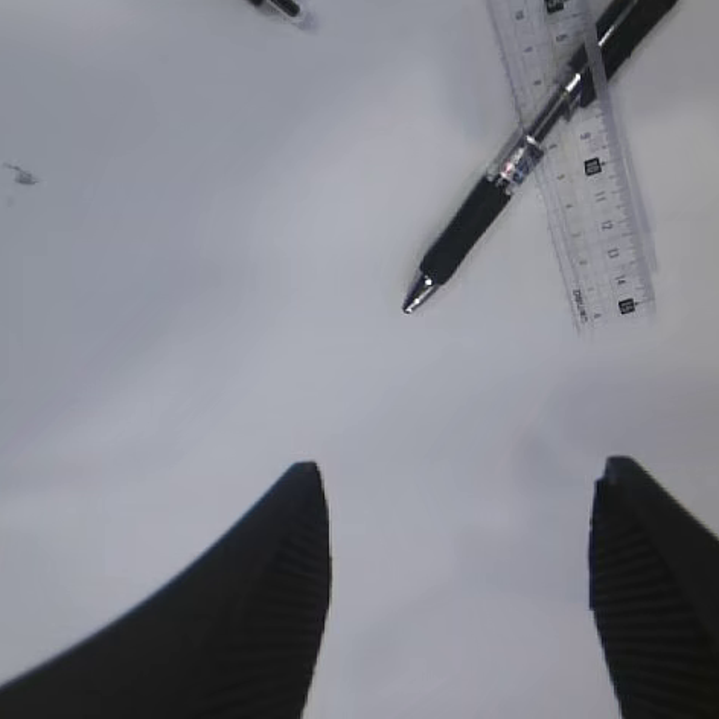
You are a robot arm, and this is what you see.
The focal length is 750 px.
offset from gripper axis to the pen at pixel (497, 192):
Right 1.6 cm and up 1.1 cm.
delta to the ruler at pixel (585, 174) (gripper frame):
Right 4.5 cm, up 1.6 cm and forward 14.3 cm.
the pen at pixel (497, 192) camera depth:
24.6 cm.
